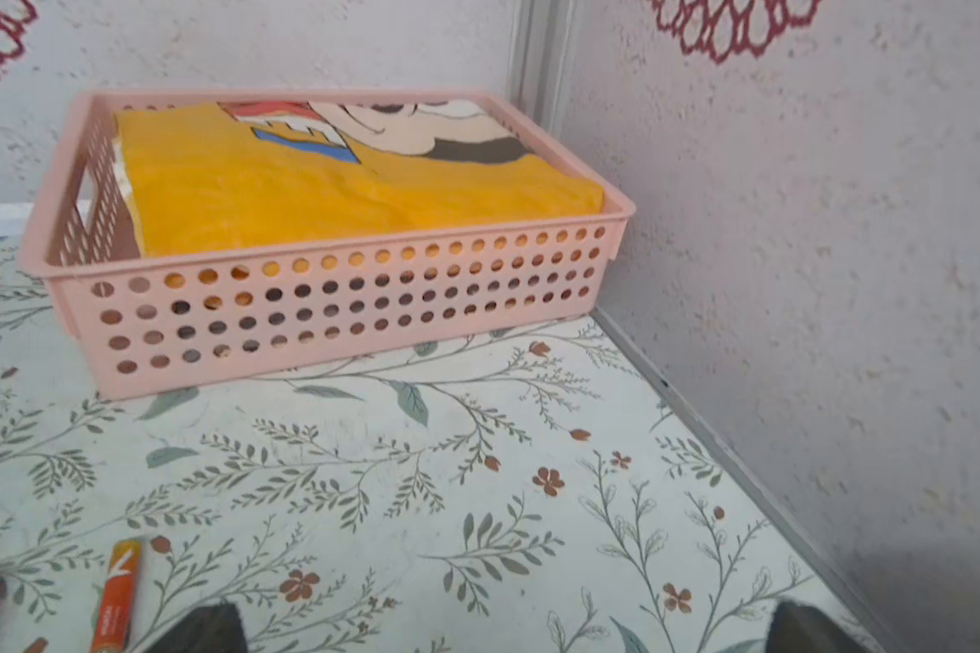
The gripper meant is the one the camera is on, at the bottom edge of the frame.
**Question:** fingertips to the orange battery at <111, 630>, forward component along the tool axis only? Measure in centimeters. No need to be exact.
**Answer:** 8 centimeters

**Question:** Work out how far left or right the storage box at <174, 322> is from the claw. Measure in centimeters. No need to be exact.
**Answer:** Left: 17 centimeters

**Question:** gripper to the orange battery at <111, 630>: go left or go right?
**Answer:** Left

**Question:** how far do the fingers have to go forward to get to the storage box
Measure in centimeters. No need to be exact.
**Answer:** 19 centimeters

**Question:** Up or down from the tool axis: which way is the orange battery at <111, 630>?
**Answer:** Down

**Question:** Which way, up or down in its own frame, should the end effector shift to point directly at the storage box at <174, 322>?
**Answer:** Down

